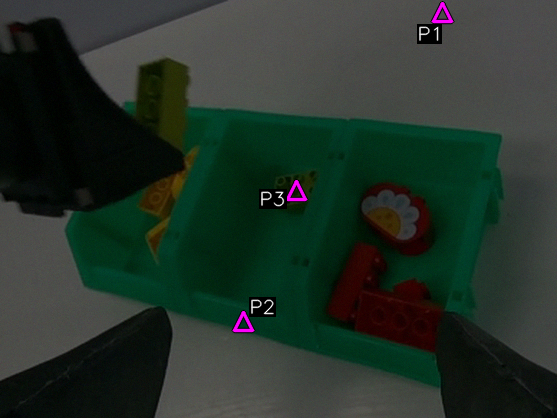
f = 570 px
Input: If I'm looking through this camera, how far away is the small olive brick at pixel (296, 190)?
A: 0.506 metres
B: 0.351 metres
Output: A
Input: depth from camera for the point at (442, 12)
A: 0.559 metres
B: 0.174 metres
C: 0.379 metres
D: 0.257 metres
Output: A
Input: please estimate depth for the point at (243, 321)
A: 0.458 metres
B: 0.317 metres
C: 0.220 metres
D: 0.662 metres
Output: A
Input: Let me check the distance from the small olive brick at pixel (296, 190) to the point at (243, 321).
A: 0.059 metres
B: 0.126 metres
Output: B
